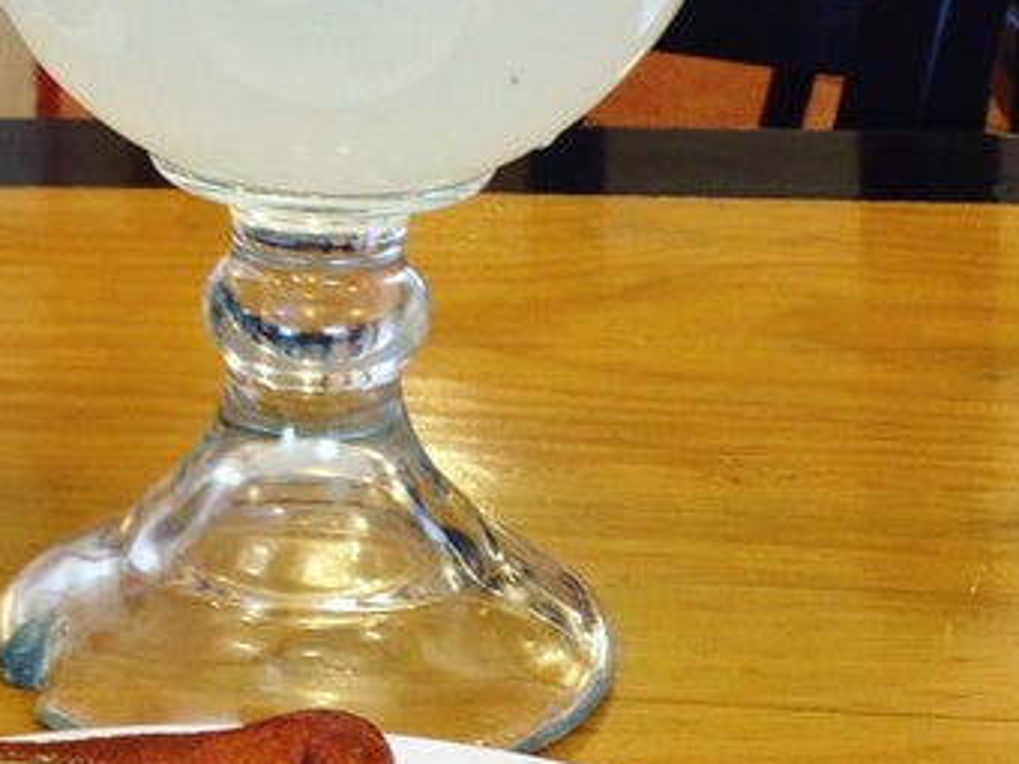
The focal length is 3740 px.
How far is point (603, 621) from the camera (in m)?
0.629
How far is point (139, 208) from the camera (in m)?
0.835
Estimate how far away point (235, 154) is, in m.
0.579
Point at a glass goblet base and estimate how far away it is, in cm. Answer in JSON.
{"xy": [310, 537], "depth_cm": 63.8}
